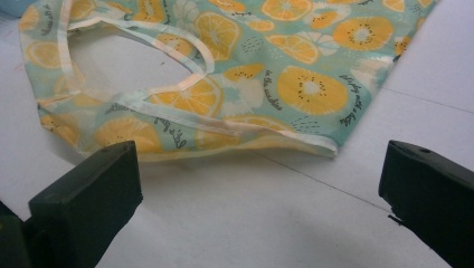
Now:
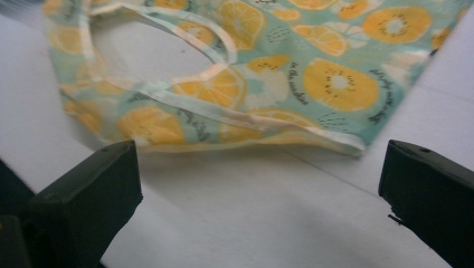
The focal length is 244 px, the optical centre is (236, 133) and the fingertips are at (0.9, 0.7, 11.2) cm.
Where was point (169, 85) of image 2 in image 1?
[146, 95]
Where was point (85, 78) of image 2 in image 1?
[63, 92]
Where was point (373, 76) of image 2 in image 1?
[343, 81]
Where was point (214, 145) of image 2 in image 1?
[193, 153]
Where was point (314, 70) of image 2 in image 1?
[288, 77]
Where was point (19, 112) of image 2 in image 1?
out of view
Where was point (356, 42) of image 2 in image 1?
[326, 50]
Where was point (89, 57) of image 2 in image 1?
[67, 71]
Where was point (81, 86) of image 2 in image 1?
[58, 99]
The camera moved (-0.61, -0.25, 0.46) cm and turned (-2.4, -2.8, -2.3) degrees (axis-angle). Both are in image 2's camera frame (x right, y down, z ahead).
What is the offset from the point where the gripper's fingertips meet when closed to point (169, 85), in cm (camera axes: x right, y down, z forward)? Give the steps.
In image 1: (146, 95)
Lens distortion: small
Corrected for the turn = (146, 95) rotated by (2.4, 2.8, 2.3) degrees = (160, 82)
Shift in x = 160 − 169 = -9 px, too small to triangulate
Depth ≈ 13.5 cm
Right of the camera = (x − centre x) × depth ÷ focal length = (169 − 236) × 13.5 ÷ 244 = -3.7 cm
Down from the camera = (y − centre y) × depth ÷ focal length = (85 − 133) × 13.5 ÷ 244 = -2.7 cm
From the fingertips = (right, down, depth) − fingertips = (-3.7, -2.7, 13.5) − (0.9, 0.7, 11.2) = (-4.6, -3.4, 2.3) cm
Between the fingers? no
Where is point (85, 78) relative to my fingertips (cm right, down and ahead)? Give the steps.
In image 1: (63, 92)
Lens distortion: small
Corrected for the turn = (63, 92) rotated by (2.4, 2.8, 2.3) degrees = (81, 76)
Shift in x = 81 − 85 = -4 px, too small to triangulate
Depth ≈ 18.3 cm
Right of the camera = (x − centre x) × depth ÷ focal length = (85 − 236) × 18.3 ÷ 244 = -11.3 cm
Down from the camera = (y − centre y) × depth ÷ focal length = (78 − 133) × 18.3 ÷ 244 = -4.1 cm
From the fingertips = (right, down, depth) − fingertips = (-11.3, -4.1, 18.3) − (0.9, 0.7, 11.2) = (-12.2, -4.8, 7.1) cm
Between the fingers? no
